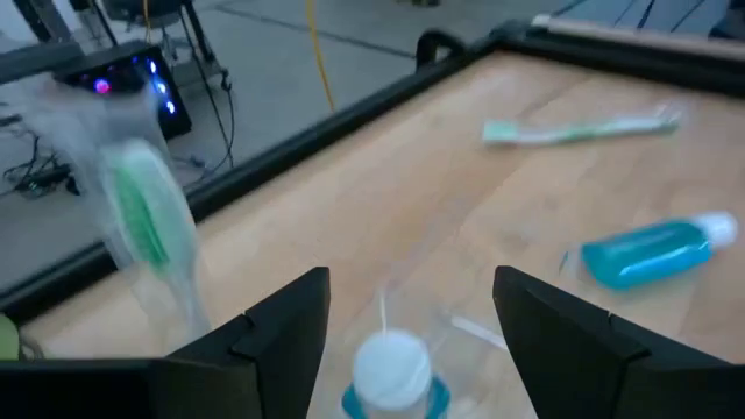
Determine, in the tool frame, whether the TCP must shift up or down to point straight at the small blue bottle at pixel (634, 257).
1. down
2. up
1
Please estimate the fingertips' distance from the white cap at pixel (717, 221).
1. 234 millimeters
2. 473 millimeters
1
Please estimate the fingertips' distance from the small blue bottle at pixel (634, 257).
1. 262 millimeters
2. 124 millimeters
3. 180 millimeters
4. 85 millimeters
3
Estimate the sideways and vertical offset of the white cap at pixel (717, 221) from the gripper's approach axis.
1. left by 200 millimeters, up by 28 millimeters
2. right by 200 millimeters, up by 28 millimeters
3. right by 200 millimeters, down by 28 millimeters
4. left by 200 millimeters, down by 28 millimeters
3
